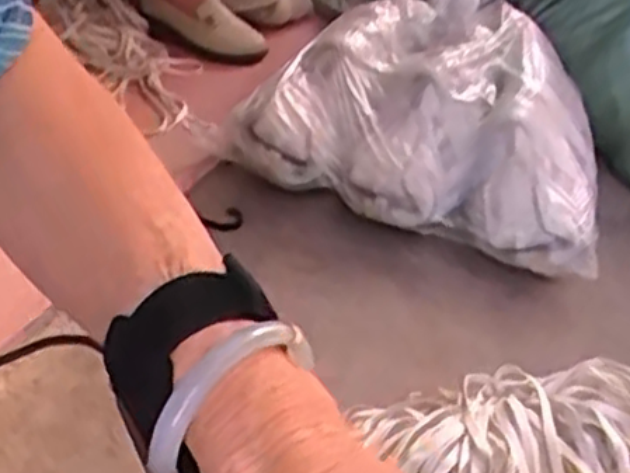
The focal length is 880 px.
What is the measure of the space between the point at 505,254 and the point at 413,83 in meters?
0.290

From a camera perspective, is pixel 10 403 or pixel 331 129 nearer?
pixel 10 403

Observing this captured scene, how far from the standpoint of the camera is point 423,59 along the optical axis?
127.8 centimetres

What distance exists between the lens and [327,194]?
1.205 meters

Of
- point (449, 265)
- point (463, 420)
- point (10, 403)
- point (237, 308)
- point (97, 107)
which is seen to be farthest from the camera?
point (449, 265)

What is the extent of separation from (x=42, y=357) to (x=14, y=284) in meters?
0.087

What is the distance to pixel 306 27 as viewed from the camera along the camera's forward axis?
1665 millimetres

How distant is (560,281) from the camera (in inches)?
40.84

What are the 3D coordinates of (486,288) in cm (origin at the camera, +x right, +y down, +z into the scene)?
(20.5, 6.2, 104.7)

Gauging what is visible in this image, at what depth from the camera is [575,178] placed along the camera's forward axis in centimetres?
115.0

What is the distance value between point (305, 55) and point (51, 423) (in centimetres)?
63.6

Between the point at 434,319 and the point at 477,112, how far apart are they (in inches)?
12.60

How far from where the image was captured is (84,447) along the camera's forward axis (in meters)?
0.827

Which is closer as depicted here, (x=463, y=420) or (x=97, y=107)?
(x=97, y=107)

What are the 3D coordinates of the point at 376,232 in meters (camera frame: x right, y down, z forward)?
(0.079, -0.005, 1.124)

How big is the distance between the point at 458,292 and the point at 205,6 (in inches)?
30.23

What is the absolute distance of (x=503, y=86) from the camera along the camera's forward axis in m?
1.263

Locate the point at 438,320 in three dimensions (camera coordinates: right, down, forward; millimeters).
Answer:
(142, 97, 1006)

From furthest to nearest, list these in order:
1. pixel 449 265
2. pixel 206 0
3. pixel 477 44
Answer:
pixel 206 0 → pixel 477 44 → pixel 449 265

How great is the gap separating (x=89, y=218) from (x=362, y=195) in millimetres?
859

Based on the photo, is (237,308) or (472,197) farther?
(472,197)

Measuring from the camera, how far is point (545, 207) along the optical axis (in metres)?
1.109

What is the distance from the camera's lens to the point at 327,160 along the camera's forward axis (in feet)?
3.779
